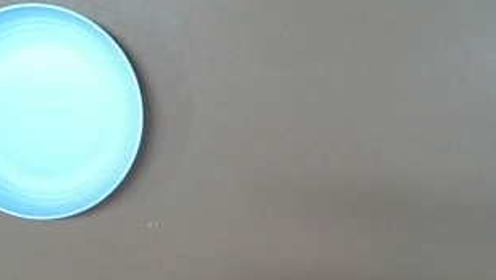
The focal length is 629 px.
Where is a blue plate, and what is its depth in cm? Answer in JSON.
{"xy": [38, 109], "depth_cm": 59.9}
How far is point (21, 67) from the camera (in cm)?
59.1
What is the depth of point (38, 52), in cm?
58.8
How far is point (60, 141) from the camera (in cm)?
60.4
